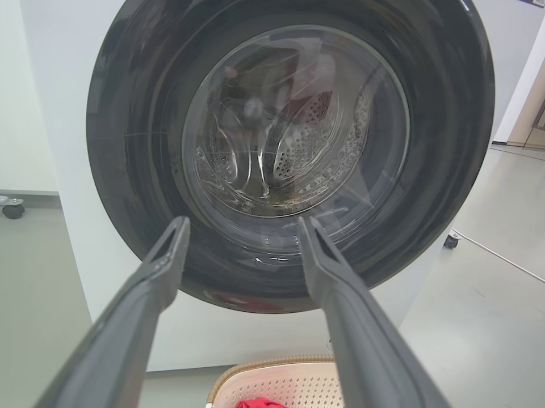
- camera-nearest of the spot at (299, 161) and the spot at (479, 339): spot at (299, 161)
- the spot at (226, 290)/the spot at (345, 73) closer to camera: spot at (345, 73)
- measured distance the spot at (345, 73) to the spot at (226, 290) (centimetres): 33
